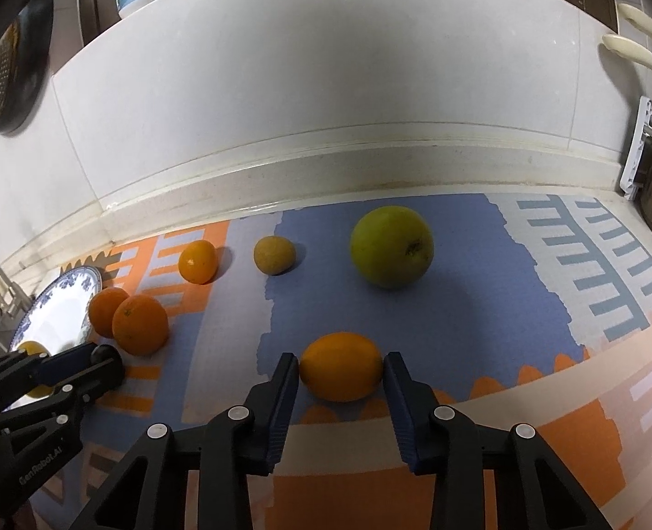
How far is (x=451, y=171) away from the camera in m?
0.248

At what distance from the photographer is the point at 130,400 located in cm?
13.1

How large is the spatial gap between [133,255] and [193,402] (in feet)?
0.633

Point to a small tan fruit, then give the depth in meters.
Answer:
(274,255), 0.182 meters

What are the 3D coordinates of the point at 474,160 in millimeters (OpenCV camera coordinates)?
(145, -107, 239)

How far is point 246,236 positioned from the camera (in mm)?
229

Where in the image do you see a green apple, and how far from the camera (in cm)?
(391, 246), 14.2 cm

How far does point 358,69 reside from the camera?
0.198 m

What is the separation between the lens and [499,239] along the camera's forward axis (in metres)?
0.188

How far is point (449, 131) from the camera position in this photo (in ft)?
0.758

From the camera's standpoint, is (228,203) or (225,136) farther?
(228,203)

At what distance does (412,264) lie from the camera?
14.7cm

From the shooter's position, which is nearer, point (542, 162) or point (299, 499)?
point (299, 499)

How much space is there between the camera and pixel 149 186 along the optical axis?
0.848 feet

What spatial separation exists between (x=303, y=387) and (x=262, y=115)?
22.3cm

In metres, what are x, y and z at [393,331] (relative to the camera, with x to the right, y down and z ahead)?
(0.037, 0.036, 0.146)

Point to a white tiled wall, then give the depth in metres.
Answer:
(313, 84), 0.208 metres

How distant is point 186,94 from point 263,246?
171mm

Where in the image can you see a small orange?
[198,260]

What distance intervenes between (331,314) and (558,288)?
0.159 meters

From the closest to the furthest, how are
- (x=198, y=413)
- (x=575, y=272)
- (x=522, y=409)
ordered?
1. (x=522, y=409)
2. (x=198, y=413)
3. (x=575, y=272)
